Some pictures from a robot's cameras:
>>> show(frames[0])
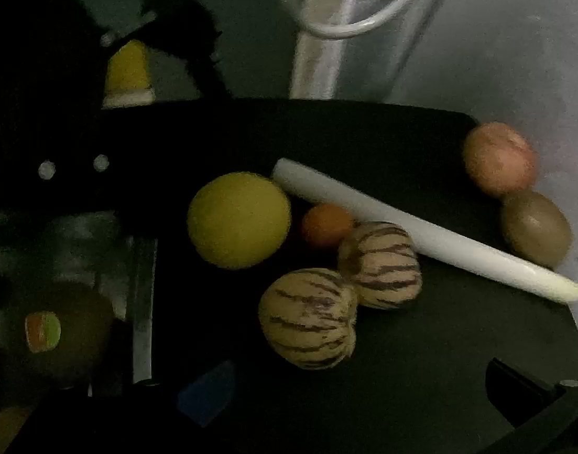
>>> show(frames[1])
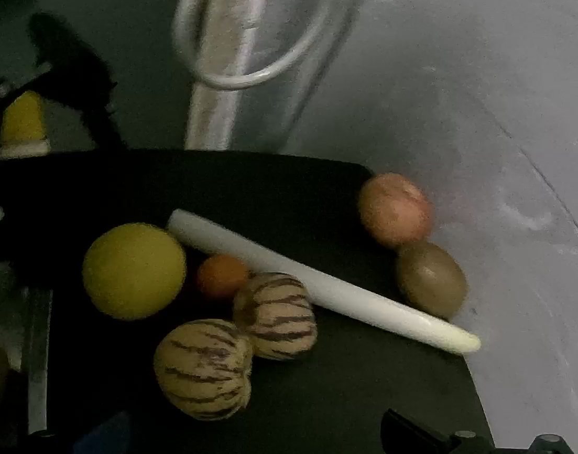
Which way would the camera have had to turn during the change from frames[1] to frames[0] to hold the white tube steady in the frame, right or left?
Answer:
right
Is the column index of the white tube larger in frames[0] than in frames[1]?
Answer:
yes
